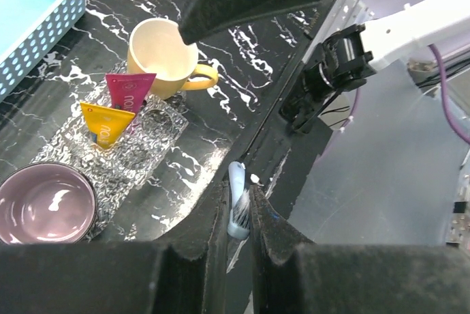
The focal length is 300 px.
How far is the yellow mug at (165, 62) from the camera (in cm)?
38.3
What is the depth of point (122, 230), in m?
0.39
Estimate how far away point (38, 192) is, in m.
0.33
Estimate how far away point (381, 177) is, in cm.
61.3
